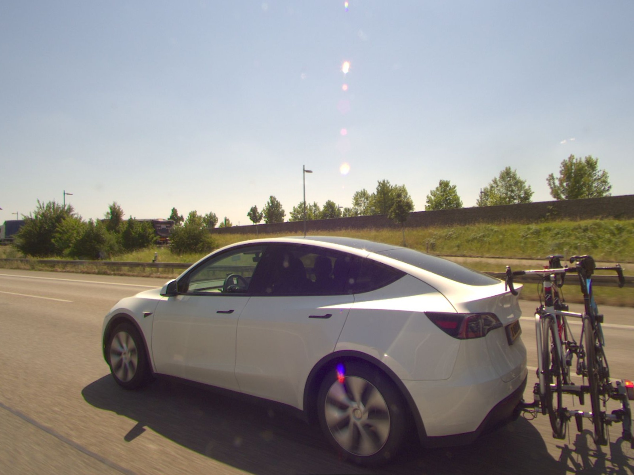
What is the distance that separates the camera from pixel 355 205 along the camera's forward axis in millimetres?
77896

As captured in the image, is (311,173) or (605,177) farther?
(605,177)

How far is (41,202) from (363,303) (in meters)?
46.8

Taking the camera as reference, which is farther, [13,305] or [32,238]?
[32,238]

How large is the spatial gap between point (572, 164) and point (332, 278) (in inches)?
1490

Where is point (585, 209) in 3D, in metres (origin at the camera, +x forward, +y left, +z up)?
(30.69, -22.05, 2.17)

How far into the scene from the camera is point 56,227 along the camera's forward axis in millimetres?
39869

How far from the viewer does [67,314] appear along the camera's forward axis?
31.4ft

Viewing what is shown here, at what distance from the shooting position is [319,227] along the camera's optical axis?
5307 centimetres

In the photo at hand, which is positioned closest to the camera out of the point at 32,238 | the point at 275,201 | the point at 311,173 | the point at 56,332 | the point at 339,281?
the point at 339,281

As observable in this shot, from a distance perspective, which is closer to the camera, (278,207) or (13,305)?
(13,305)

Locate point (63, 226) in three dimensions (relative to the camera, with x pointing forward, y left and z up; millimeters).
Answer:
(40107, 24984, 1020)

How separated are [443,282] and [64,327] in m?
8.03

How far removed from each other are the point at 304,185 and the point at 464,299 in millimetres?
25647

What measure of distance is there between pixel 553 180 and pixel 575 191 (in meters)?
2.06

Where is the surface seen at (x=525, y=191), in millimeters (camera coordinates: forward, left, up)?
(55805, -30814, 6552)

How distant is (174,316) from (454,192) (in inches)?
2646

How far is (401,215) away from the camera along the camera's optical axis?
118 feet

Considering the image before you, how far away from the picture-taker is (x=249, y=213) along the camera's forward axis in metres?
51.6

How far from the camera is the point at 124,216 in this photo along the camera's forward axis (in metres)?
39.0

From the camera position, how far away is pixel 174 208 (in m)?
67.2

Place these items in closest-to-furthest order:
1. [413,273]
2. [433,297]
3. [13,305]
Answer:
1. [433,297]
2. [413,273]
3. [13,305]

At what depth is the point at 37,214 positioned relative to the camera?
39.9m
